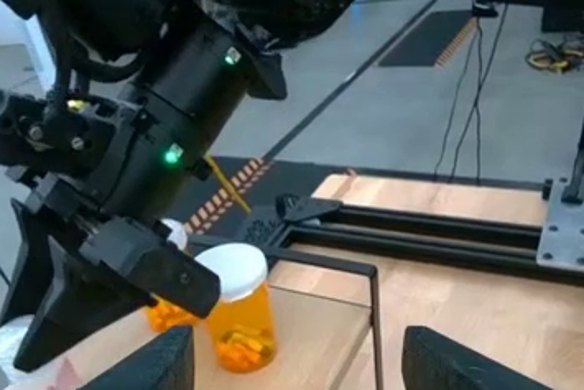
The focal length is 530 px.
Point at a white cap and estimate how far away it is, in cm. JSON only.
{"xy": [236, 260], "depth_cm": 29.5}
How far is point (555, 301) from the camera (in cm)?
51.4
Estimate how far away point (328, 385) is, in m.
0.297
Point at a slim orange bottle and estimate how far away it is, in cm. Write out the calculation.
Position in the image: (239, 323)
Edge pixels: (229, 244), (247, 372)
Span in the image = sqrt((247 - 229)**2 + (372 - 244)**2) = 129 px
Physical span ~ 7.6 cm
Distance from the camera = focal length * physical span / span in the image = 530 * 7.6 / 129 = 31.2 cm
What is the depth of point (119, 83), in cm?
28.3
